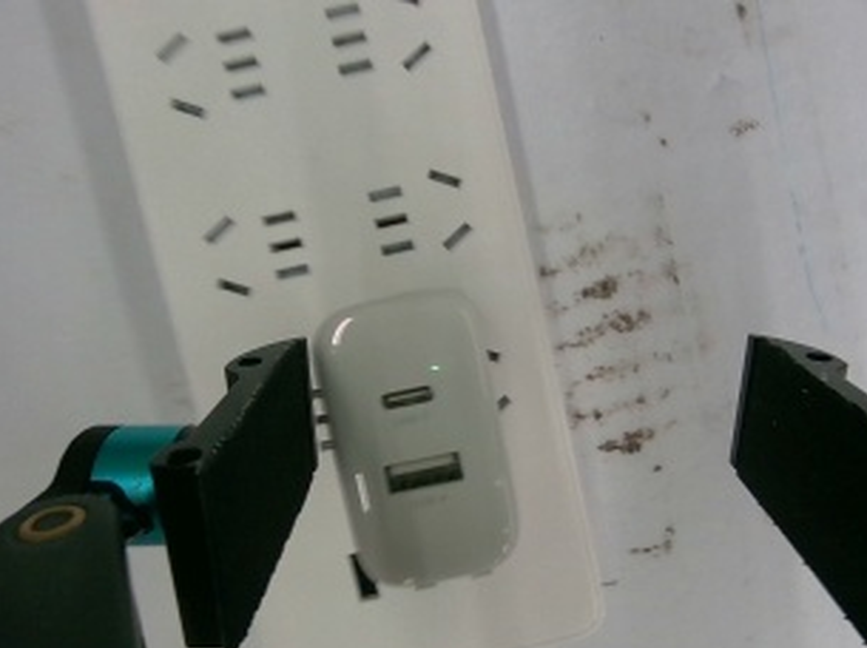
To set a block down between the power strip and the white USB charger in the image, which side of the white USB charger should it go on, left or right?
left
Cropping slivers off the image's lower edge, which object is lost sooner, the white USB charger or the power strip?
the white USB charger
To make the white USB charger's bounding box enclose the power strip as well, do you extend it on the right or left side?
left
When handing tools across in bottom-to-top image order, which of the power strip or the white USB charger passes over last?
the power strip
